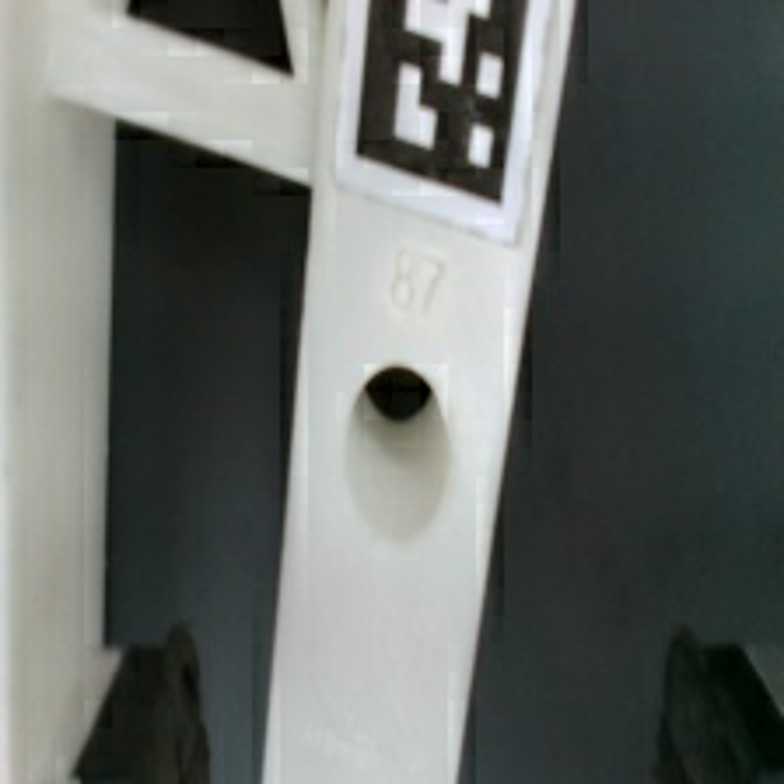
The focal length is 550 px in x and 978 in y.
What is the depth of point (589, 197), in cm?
10.4
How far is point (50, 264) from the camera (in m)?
0.086
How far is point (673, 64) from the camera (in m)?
0.100
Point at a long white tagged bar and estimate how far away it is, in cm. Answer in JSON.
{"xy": [435, 120], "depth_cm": 7.5}
